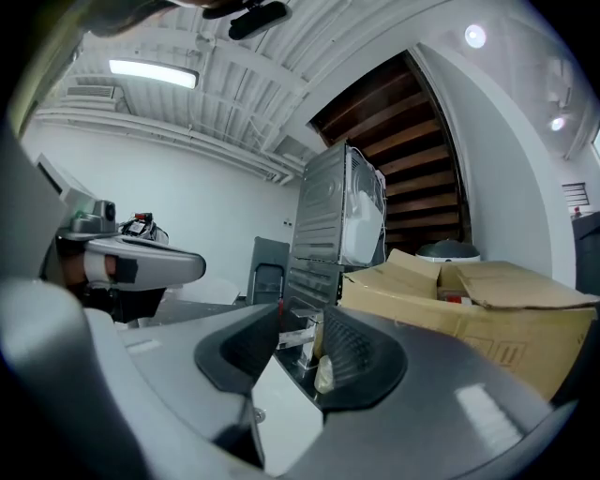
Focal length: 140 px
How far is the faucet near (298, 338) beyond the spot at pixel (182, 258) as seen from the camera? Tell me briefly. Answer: Just about 20.1 centimeters.
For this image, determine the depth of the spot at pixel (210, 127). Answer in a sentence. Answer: It's roughly 157.4 centimeters from the lens.
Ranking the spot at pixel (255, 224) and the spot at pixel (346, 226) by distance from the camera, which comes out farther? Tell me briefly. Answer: The spot at pixel (255, 224).
